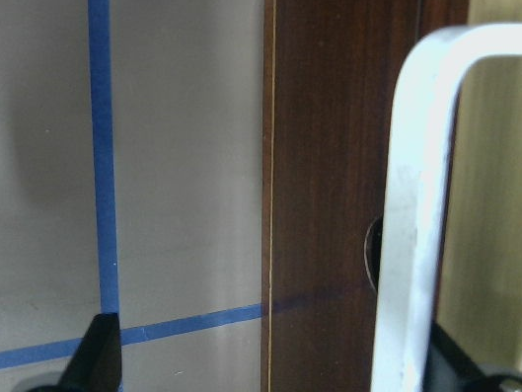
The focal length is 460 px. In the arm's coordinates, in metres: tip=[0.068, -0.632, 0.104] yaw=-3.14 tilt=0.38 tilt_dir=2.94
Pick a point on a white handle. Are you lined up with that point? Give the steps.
White handle: pixel (433, 71)
Where the gripper would land: (173, 225)
Error right in the image ≈ 0.023 m
Error up in the image ≈ 0.085 m
Image right, in the arm's axes = (cos(yaw), sin(yaw)) = (cos(-3.14), sin(-3.14)) = (-1.000, -0.002)
Image up, in the arm's axes = (-sin(yaw), cos(yaw)) = (0.002, -1.000)
Move = error right × image right + error up × image up = 0.023 × (-1.000, -0.002) + 0.085 × (0.002, -1.000) = (-0.023, -0.085) m
Target = tip + move = (0.068, -0.632) + (-0.023, -0.085) = (0.045, -0.717) m
Length of the move = √((-0.023)² + (-0.085)²) = 0.088 m
Lined up (within 0.02 m)? 0.088 ≥ 0.02, so no
